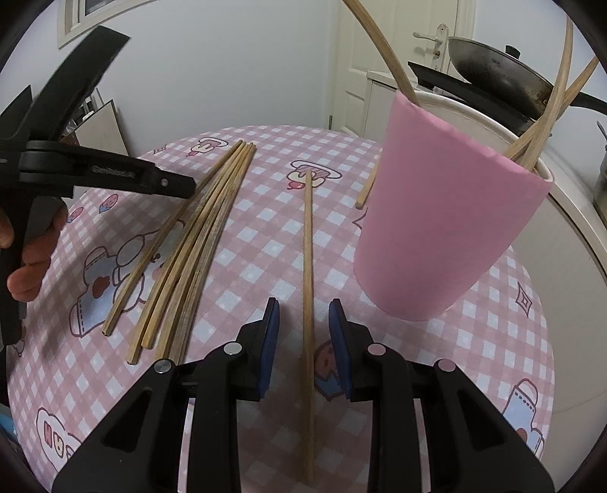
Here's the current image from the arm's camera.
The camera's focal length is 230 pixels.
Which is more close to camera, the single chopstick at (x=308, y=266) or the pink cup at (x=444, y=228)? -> The pink cup sits closer.
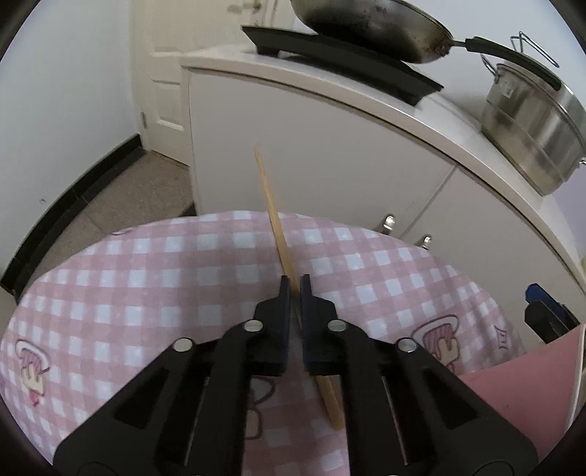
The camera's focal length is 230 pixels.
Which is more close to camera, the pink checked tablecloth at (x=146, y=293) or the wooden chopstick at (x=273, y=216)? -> The pink checked tablecloth sits closer.
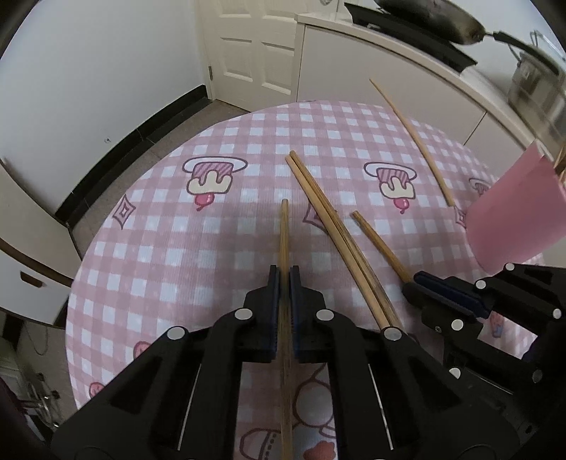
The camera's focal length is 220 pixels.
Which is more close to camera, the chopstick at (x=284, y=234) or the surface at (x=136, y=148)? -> The chopstick at (x=284, y=234) sits closer.
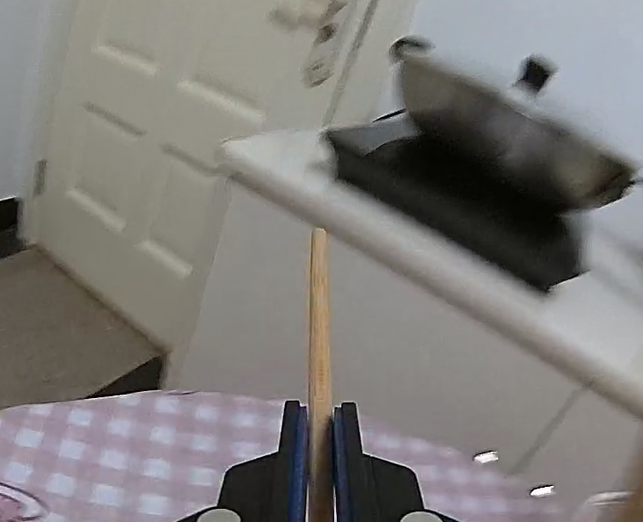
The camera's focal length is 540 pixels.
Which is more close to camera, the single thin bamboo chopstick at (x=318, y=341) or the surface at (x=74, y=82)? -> The single thin bamboo chopstick at (x=318, y=341) sits closer.
